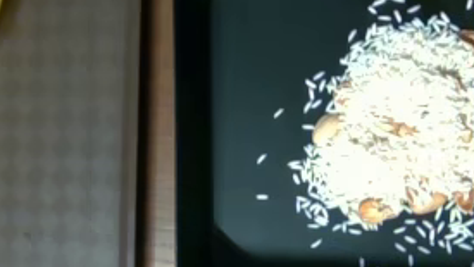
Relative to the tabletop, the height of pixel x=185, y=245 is 1 inch.
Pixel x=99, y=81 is 0 inches above the tabletop.
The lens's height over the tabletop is 12 inches.
